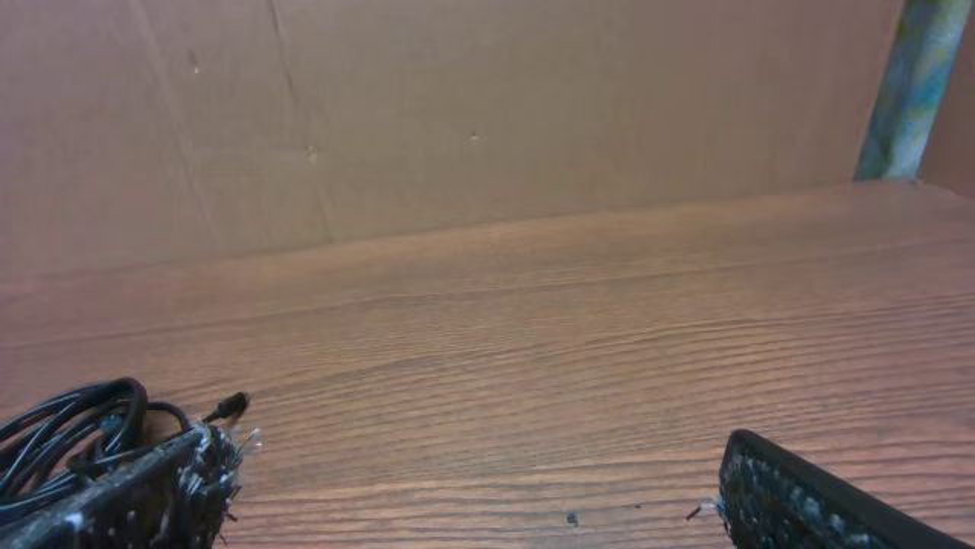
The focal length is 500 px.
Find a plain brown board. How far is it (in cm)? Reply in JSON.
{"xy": [515, 109], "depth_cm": 56.3}
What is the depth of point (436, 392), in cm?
36.3
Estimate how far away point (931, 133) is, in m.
0.59
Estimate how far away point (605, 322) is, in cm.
41.7
